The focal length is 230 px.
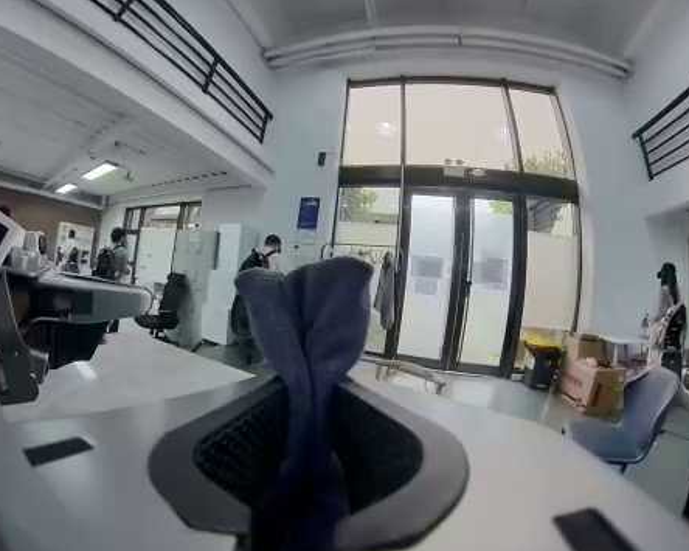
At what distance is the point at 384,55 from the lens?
283.0 cm

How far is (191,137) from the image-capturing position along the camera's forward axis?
6.175 ft

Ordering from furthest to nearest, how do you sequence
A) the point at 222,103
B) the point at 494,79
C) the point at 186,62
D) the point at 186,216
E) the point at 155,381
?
the point at 186,216, the point at 494,79, the point at 222,103, the point at 186,62, the point at 155,381

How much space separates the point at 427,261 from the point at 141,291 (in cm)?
309.0

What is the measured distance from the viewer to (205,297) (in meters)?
2.934

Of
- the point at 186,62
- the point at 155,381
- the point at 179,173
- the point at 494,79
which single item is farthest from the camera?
the point at 179,173

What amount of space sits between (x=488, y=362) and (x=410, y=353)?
102.7cm

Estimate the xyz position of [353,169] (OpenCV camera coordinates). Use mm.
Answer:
(144, -1500, 3189)

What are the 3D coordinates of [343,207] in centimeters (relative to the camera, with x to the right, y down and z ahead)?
(0.0, -97.2, 328.2)

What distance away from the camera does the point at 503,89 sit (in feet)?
8.888

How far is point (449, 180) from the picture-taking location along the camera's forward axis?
9.477 ft

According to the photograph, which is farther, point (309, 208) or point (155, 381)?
point (309, 208)

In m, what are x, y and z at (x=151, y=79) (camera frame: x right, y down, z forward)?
(-1.658, -1.742, 1.272)

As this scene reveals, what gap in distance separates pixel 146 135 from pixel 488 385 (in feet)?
17.122

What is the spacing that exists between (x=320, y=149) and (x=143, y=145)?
8.365ft

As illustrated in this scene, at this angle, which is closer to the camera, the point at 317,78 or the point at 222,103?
the point at 222,103

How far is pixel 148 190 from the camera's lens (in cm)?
398.2

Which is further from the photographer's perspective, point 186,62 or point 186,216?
point 186,216

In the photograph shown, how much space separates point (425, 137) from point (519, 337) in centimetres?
293.3

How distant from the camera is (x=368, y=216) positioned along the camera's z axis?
3.204 metres

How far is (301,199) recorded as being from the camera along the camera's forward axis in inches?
122.12

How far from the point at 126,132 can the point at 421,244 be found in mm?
3767

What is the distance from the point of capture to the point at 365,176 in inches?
124.30
